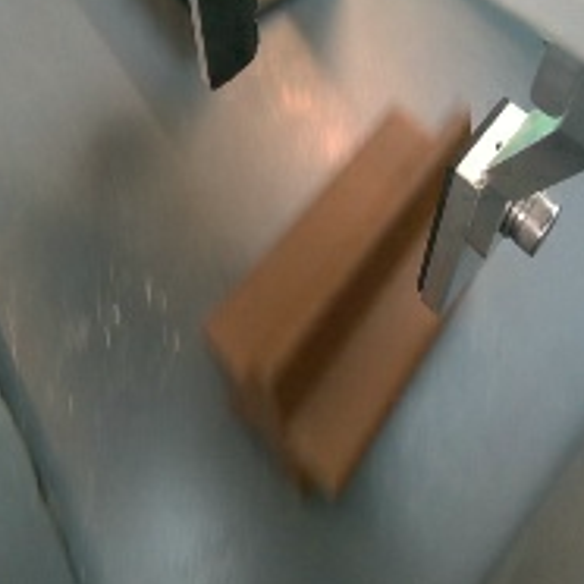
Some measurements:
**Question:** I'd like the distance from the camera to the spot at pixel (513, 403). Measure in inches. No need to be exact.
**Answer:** Around 7 in

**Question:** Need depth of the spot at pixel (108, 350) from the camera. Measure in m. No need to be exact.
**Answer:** Around 0.18 m

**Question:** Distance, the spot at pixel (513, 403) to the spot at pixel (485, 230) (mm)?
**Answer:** Around 85 mm

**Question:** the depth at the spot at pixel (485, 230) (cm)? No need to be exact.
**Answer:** Around 11 cm

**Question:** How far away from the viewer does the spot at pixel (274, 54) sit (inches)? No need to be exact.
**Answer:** Around 9 in

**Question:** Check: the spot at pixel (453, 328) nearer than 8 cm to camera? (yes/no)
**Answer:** No

